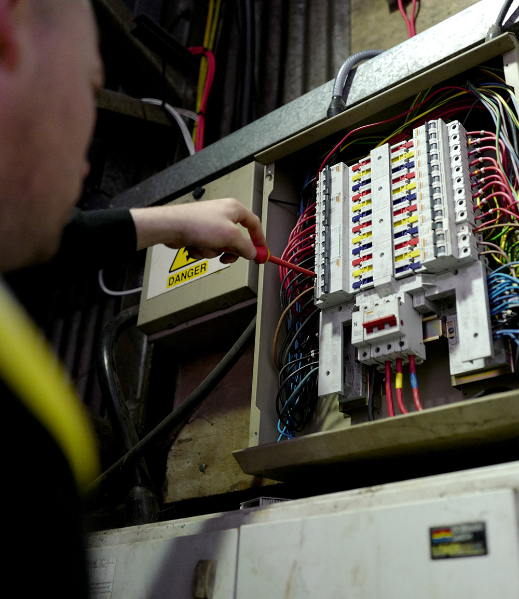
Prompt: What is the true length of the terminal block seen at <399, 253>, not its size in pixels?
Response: roughly 39 centimeters

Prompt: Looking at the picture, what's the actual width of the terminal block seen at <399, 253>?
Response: roughly 24 centimeters

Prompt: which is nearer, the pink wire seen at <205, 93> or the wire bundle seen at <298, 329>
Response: the wire bundle

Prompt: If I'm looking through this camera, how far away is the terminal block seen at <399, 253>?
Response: roughly 137 centimeters

